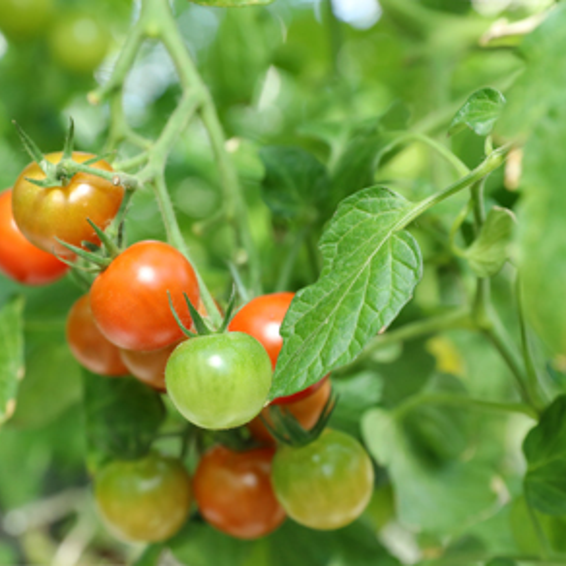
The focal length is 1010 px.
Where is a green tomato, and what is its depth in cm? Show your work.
Pixel: (220, 378)
Opposite edges: (167, 388), (272, 371)
Apparent span = sqrt((272 - 167)**2 + (388 - 371)**2) = 106 px
Real span ~ 2.5 cm
Depth = focal length * real span / apparent span = 1010 * 2.5 / 106 = 23.8 cm
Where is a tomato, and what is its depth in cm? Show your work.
Pixel: (268, 332)
Opposite edges: (256, 297), (295, 400)
Apparent span = sqrt((295 - 256)**2 + (400 - 297)**2) = 110 px
Real span ~ 2.9 cm
Depth = focal length * real span / apparent span = 1010 * 2.9 / 110 = 26.6 cm
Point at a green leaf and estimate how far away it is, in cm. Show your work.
Pixel: (349, 287)
Opposite edges: (289, 394), (402, 198)
Apparent span = sqrt((402 - 289)**2 + (394 - 198)**2) = 226 px
Real span ~ 5.4 cm
Depth = focal length * real span / apparent span = 1010 * 5.4 / 226 = 24.1 cm
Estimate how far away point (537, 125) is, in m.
0.198
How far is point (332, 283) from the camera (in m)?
0.245
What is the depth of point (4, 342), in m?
0.340
